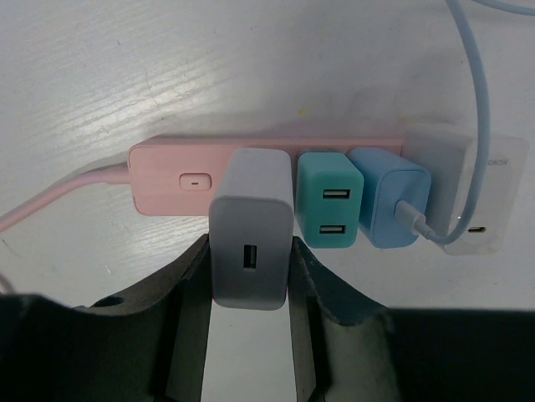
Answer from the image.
Input: the white adapter @ (252,207) how wide
Reply in plain English.
Output: My estimate is 32 millimeters.
Input: Can you tell me which is farther away, the white adapter @ (252,207) or the teal charger @ (329,180)? Reply in plain English.
Output: Looks like the teal charger.
Input: how far away is the pink power strip from the camera in this shot
Reply in plain English.
Output: It's roughly 186 millimeters from the lens.
